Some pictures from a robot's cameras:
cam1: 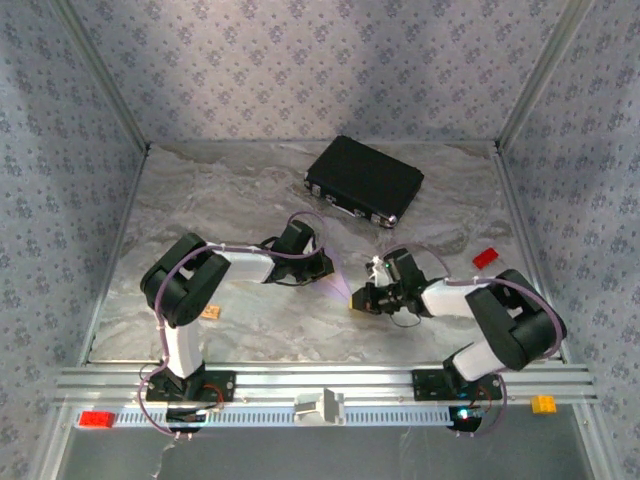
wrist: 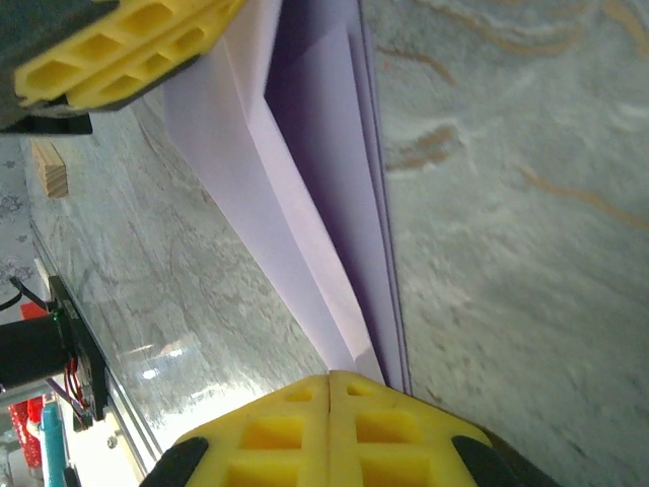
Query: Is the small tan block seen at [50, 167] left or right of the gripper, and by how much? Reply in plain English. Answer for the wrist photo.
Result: Probably 22.2 cm to the left.
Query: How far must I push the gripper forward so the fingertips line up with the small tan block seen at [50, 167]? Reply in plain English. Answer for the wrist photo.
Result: The small tan block seen at [50, 167] is 24.4 cm ahead.
